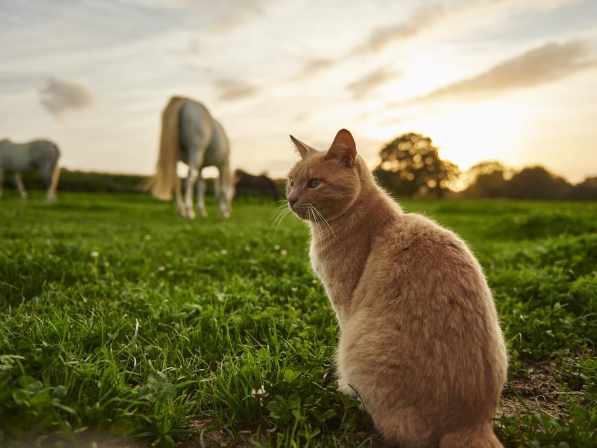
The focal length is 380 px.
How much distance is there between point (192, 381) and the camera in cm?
250

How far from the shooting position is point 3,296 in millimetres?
3982

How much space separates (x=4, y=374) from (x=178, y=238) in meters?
5.86

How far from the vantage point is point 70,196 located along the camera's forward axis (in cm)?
2501

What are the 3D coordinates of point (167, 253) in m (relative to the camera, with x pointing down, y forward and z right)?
(0.46, 5.95, -2.02)

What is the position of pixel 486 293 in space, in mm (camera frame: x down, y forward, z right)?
(409, 2199, 1105)

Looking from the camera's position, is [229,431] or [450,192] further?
[450,192]

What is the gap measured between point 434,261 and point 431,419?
0.84 metres

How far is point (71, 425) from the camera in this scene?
75.2 inches

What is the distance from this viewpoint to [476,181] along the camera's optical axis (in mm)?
52285

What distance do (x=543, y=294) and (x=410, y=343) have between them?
3.03m

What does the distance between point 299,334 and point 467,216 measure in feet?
55.5

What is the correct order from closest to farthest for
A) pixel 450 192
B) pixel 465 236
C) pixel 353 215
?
pixel 353 215 < pixel 465 236 < pixel 450 192

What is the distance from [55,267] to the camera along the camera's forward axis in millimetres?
4547

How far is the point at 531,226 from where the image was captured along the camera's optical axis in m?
9.78

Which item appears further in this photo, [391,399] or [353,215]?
[353,215]

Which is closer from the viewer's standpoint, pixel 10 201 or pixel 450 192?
pixel 10 201

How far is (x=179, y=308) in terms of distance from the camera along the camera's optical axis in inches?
143

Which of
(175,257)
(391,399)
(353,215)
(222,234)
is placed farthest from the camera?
(222,234)

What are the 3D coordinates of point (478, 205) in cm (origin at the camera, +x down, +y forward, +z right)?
(-104, 2168, 1043)

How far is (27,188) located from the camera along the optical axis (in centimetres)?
2756

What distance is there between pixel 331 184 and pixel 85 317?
2.32 metres

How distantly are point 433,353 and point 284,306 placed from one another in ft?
6.83
